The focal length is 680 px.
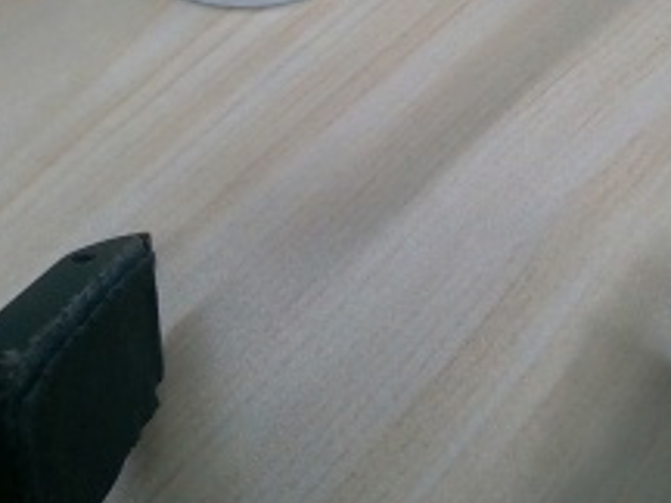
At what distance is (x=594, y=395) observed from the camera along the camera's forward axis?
13.2cm

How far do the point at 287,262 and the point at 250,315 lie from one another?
0.047 ft

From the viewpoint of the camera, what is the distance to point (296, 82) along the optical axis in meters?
0.171

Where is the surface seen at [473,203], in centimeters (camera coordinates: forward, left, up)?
(15.2, -3.2, 1.1)

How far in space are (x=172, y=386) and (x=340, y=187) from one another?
0.057 metres

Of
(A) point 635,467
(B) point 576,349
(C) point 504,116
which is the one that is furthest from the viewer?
(C) point 504,116

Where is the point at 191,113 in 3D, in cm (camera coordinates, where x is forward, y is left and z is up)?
(17.0, 3.6, 3.5)

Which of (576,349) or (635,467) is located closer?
(635,467)

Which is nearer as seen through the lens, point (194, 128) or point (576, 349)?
point (576, 349)

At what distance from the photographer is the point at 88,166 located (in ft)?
0.542

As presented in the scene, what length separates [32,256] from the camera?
15.6 centimetres

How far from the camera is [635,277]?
0.464 ft

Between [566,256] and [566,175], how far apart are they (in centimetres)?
2.1

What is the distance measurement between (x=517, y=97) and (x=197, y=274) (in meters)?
0.088

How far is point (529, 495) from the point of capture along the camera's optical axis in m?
0.125

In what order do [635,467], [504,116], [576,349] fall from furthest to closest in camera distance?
[504,116] > [576,349] > [635,467]

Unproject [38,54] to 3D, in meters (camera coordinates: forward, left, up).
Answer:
(0.182, 0.079, 0.053)

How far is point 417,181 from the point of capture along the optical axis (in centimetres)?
15.5

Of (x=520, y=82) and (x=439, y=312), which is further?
(x=520, y=82)

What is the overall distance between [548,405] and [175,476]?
7.2 centimetres

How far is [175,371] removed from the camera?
14.1 cm

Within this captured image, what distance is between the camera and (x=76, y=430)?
7.8 centimetres
